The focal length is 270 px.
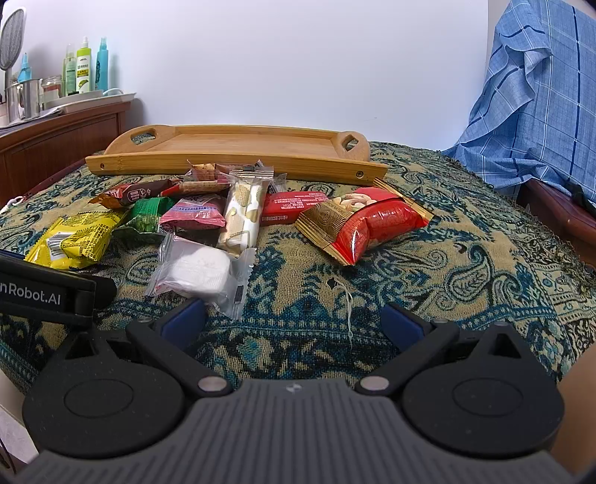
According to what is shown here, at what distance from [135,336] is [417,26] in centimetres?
86.0

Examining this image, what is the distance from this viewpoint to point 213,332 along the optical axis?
136 millimetres

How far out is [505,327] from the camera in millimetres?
70

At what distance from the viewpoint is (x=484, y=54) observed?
0.55 m

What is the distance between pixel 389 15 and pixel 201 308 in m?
0.81

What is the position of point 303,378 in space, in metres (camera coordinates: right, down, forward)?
(0.004, 0.067, 0.120)

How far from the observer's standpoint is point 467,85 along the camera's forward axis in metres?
0.61

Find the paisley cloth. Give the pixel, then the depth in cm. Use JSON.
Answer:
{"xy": [466, 268], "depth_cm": 18.5}

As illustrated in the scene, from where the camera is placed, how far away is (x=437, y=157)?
1.921 ft

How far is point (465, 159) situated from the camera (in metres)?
0.62

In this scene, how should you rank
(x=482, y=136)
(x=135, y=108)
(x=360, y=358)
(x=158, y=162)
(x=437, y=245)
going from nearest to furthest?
(x=360, y=358)
(x=437, y=245)
(x=158, y=162)
(x=482, y=136)
(x=135, y=108)

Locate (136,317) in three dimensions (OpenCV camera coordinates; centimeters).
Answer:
(-9.1, 4.6, 13.6)

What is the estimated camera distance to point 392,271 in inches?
7.10

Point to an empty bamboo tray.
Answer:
[238, 143]

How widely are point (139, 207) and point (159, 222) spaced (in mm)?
27

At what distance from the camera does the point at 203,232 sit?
18.7 centimetres

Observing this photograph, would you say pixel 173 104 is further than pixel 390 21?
Yes

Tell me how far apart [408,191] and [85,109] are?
66.3 cm

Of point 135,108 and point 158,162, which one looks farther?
point 135,108
